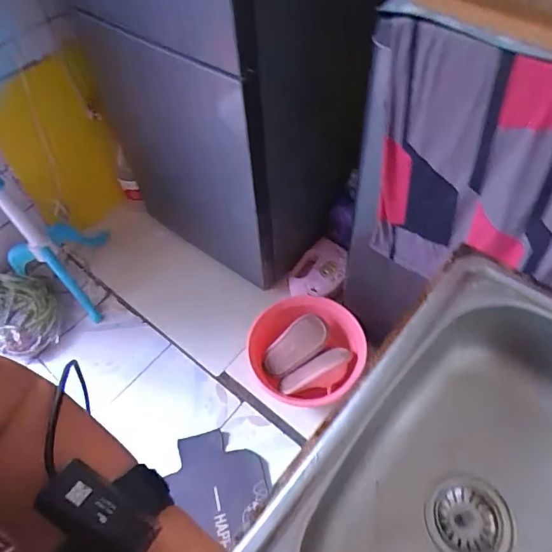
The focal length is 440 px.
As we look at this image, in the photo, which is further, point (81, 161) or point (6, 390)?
point (81, 161)

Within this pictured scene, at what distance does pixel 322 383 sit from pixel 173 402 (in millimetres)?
420

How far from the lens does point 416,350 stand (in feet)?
1.790

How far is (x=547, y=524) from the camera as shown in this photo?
57.1cm

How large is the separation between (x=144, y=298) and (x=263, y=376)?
0.597 metres

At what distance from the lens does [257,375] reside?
1231 millimetres

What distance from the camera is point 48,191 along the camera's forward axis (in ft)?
4.956

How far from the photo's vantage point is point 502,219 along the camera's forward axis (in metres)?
0.701

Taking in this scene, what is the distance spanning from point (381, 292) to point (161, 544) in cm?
102.4

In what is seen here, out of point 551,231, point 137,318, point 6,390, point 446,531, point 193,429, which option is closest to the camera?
point 6,390

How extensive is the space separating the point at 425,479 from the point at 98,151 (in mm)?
1240

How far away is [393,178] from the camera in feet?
2.624

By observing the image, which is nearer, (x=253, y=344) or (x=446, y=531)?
(x=446, y=531)

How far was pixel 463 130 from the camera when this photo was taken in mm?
649

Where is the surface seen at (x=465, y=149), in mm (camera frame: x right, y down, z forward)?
(285, -191, 667)

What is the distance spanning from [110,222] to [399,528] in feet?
4.308

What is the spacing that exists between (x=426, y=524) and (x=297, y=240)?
112.2 cm

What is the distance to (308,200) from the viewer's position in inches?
54.33

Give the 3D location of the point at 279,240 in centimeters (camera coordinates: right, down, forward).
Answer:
(1.3, -12.8, 160.5)

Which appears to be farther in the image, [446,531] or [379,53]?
[379,53]

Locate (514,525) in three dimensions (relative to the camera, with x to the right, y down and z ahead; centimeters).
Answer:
(31.0, 32.5, 57.6)

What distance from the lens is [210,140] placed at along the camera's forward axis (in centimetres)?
115.7

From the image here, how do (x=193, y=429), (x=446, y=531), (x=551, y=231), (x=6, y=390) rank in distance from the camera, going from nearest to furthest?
(x=6, y=390), (x=446, y=531), (x=551, y=231), (x=193, y=429)
